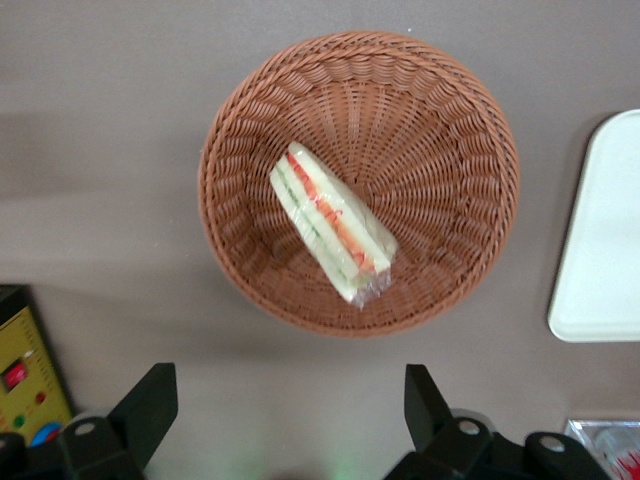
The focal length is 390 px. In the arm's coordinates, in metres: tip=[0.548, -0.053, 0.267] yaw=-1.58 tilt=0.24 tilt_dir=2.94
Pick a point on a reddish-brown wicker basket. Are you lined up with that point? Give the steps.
Reddish-brown wicker basket: at (450, 150)
Spot straight below the gripper: (316, 224)
Error right in the image ≈ 0.127 m
Error up in the image ≈ 0.051 m
Image right, in the arm's axes = (cos(yaw), sin(yaw)) = (cos(-1.58), sin(-1.58)) = (-0.009, -1.000)
Image up, in the arm's axes = (-sin(yaw), cos(yaw)) = (1.000, -0.009)
Move = error right × image right + error up × image up = 0.127 × (-0.009, -1.000) + 0.051 × (1.000, -0.009) = (0.050, -0.127) m
Goal = tip + move = (0.548, -0.053) + (0.050, -0.127) = (0.598, -0.180) m
Distance to move = √(0.050² + (-0.127)²) = 0.136 m
Lined up (within 0.02 m)? 0.136 ≥ 0.02, so no
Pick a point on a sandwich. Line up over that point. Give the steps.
Sandwich: at (332, 224)
Spot straight below the gripper: (316, 224)
Error right in the image ≈ 0.014 m
Error up in the image ≈ 0.003 m
Image right, in the arm's axes = (cos(yaw), sin(yaw)) = (cos(-1.58), sin(-1.58)) = (-0.009, -1.000)
Image up, in the arm's axes = (-sin(yaw), cos(yaw)) = (1.000, -0.009)
Move = error right × image right + error up × image up = 0.014 × (-0.009, -1.000) + 0.003 × (1.000, -0.009) = (0.003, -0.014) m
Goal = tip + move = (0.548, -0.053) + (0.003, -0.014) = (0.551, -0.067) m
Distance to move = √(0.003² + (-0.014)²) = 0.014 m
Lined up before the move (within 0.02 m)? 0.014 < 0.02, so yes
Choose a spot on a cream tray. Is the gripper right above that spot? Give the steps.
Cream tray: at (603, 240)
Spot straight below the gripper: (316, 224)
Error right in the image ≈ 0.308 m
Error up in the image ≈ -0.048 m
Image right, in the arm's axes = (cos(yaw), sin(yaw)) = (cos(-1.58), sin(-1.58)) = (-0.009, -1.000)
Image up, in the arm's axes = (-sin(yaw), cos(yaw)) = (1.000, -0.009)
Move = error right × image right + error up × image up = 0.308 × (-0.009, -1.000) + (-0.048) × (1.000, -0.009) = (-0.051, -0.308) m
Goal = tip + move = (0.548, -0.053) + (-0.051, -0.308) = (0.497, -0.361) m
Distance to move = √((-0.051)² + (-0.308)²) = 0.312 m
Lined up (within 0.02 m)? 0.312 ≥ 0.02, so no
